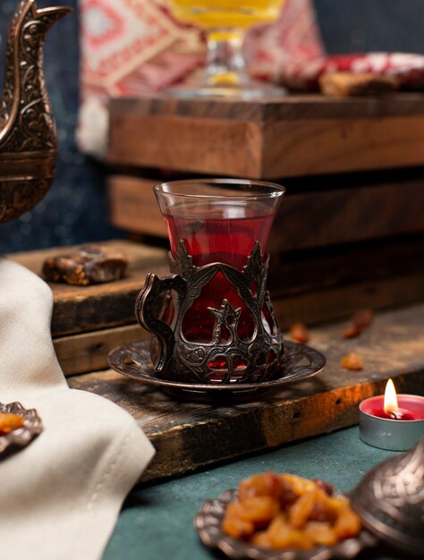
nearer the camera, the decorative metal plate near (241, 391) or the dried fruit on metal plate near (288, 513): the dried fruit on metal plate
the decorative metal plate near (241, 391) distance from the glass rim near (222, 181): 10.4cm
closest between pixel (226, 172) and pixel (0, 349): pixel (0, 349)
